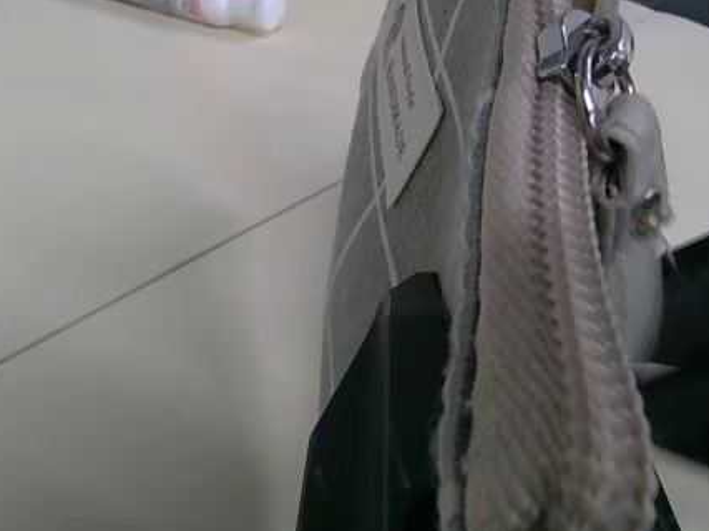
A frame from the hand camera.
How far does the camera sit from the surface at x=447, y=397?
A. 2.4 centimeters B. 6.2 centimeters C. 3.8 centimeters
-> B
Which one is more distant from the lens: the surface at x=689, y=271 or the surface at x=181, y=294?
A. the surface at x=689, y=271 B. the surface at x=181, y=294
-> B
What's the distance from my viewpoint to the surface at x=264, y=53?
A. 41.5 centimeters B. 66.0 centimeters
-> A
